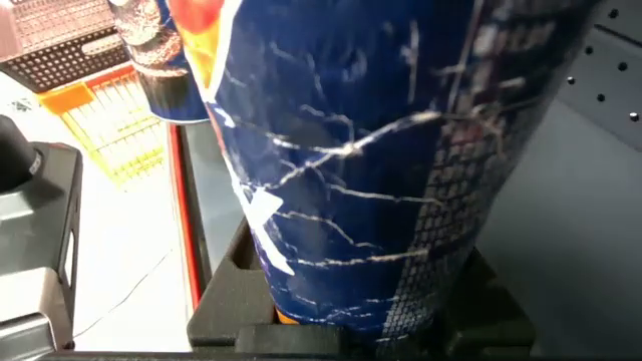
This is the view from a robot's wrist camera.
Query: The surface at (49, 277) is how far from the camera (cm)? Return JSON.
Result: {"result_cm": 32.8}
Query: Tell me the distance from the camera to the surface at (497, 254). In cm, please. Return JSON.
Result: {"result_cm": 19.1}
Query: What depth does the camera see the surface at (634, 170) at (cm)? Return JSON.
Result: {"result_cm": 21.6}
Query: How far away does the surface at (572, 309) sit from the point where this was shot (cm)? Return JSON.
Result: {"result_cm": 16.9}
